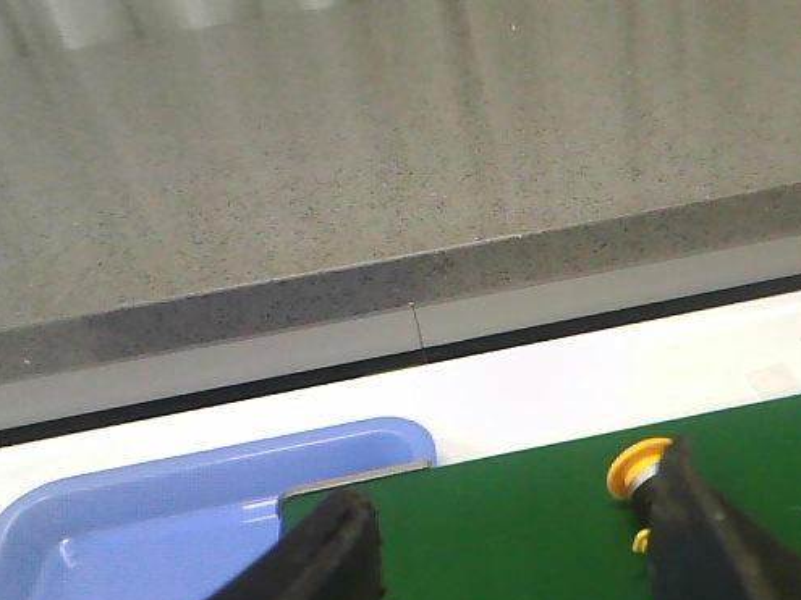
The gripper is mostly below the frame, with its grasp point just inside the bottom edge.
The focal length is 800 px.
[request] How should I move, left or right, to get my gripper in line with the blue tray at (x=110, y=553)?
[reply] Left!
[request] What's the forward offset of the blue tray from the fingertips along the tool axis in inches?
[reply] 12.0 inches more.
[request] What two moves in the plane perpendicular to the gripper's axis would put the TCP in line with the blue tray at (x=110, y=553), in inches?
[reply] It's 9.1 inches left and 7.9 inches down.
